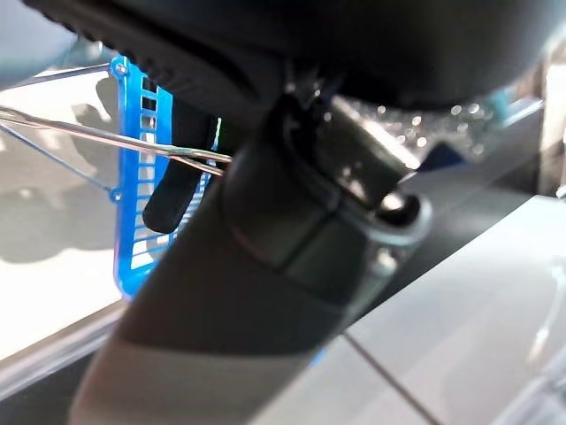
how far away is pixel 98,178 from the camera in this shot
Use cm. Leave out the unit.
46.0
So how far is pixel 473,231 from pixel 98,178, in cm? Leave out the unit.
92.9
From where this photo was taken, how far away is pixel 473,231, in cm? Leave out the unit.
76.8
